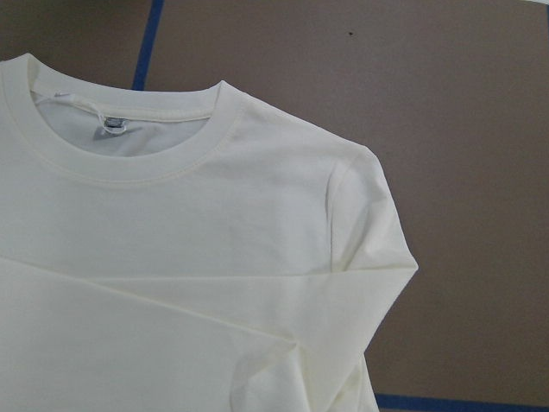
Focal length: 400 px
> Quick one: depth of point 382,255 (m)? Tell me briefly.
Close to 0.327 m.
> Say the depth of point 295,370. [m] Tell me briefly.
Looks like 0.295 m.
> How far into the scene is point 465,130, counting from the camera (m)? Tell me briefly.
Roughly 0.370 m.
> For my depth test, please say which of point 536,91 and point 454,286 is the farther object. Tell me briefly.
Point 536,91 sits farther back.
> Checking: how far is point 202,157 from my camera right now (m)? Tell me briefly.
0.334 m from the camera.
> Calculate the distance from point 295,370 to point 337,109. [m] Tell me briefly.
roughly 0.224 m
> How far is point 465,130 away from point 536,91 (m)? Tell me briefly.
The distance is about 0.094 m.
